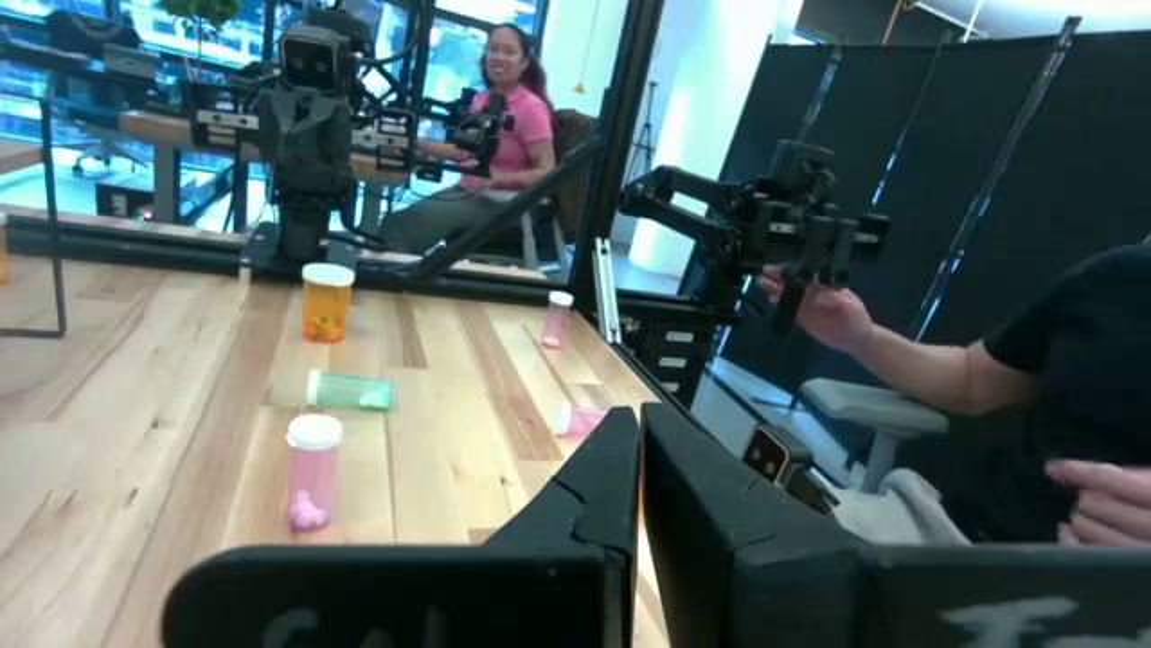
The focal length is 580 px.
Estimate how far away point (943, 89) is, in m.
2.341
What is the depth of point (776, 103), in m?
3.172
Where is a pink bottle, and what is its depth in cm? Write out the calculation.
Pixel: (313, 429)
Endpoints: (313, 414), (313, 530)
Size in pixels = 530 - 414 = 116 px
True size: about 6.7 cm
Depth = focal length * true size / size in pixels = 580 * 6.7 / 116 = 33.5 cm
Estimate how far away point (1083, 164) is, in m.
1.874
